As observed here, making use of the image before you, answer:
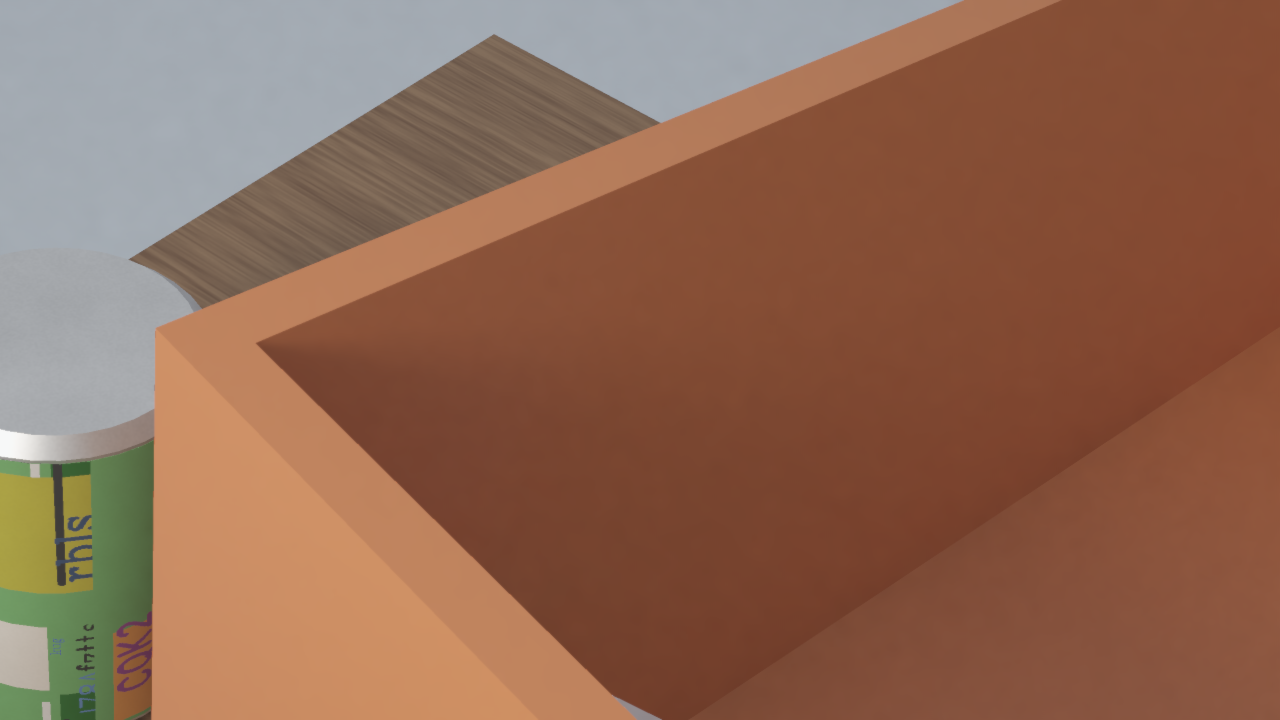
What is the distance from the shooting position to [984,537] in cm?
62.0

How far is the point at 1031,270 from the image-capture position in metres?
0.52

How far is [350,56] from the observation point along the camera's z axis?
2.25 m

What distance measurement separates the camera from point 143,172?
79.92 inches

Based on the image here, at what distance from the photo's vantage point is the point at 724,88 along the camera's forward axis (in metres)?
2.33

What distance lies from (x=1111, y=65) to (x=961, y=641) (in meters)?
0.19

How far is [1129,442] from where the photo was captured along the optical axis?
2.188 ft

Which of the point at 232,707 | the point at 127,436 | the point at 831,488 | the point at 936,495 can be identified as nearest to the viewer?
the point at 232,707

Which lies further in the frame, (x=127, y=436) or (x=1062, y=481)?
(x=1062, y=481)

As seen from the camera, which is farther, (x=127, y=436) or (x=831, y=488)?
(x=831, y=488)

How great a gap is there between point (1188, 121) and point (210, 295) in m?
0.32

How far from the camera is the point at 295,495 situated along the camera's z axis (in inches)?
11.66

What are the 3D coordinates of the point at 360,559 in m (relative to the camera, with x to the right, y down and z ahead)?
(-0.041, 0.029, 0.288)

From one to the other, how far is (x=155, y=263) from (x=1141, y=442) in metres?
0.34

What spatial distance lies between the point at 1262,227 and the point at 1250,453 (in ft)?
0.27

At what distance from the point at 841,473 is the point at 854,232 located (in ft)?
0.32

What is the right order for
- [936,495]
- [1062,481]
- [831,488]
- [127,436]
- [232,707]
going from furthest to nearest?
1. [1062,481]
2. [936,495]
3. [831,488]
4. [127,436]
5. [232,707]

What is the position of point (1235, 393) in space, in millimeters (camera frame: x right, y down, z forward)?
(212, 12, 697)

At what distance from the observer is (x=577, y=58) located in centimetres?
232.7

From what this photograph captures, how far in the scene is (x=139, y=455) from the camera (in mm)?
449

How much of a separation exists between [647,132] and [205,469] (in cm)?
11.0

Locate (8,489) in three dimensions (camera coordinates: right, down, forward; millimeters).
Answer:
(-143, 29, 443)

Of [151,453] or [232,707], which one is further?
[151,453]
